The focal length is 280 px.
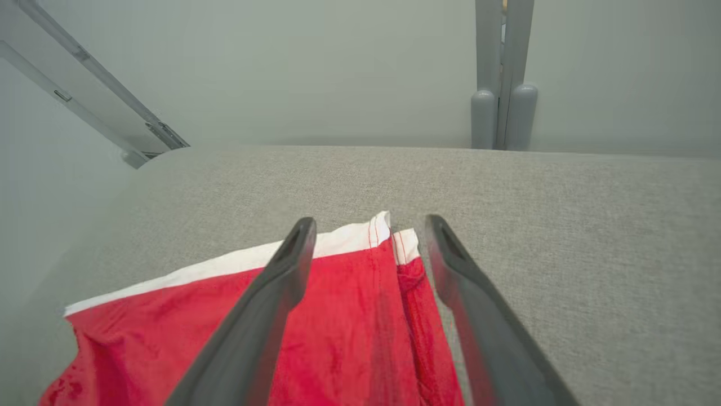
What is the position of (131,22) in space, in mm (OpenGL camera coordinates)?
(-514, 403, -590)

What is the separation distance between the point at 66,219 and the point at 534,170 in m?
1.00

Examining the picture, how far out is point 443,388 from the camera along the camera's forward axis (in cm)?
15.5

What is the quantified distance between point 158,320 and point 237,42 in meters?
0.54

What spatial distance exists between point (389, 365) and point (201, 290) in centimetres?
17.4

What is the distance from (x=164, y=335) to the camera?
223mm

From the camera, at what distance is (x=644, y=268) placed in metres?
0.16

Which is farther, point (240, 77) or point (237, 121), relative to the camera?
point (237, 121)

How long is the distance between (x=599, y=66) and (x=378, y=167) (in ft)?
1.25

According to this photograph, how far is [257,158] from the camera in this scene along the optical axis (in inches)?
14.81

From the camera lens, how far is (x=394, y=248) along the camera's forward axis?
212mm

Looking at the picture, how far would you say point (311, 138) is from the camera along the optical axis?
73.5 cm

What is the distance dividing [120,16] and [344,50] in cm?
53.2

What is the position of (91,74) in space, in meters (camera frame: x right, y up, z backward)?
(-0.775, 0.369, -0.756)

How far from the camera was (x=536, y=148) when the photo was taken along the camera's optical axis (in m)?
0.54

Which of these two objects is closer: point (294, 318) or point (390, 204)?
point (294, 318)

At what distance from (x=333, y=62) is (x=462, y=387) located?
0.54 meters

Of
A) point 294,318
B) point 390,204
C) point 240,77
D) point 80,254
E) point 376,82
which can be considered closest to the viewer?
point 294,318

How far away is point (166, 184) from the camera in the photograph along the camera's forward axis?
0.40 metres

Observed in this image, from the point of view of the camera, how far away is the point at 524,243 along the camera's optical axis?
194 millimetres

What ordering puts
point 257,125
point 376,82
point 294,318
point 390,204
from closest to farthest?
point 294,318
point 390,204
point 376,82
point 257,125

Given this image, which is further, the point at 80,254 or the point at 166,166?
the point at 166,166

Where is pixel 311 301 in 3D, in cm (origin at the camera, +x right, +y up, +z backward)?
(-3.8, -7.5, -20.9)
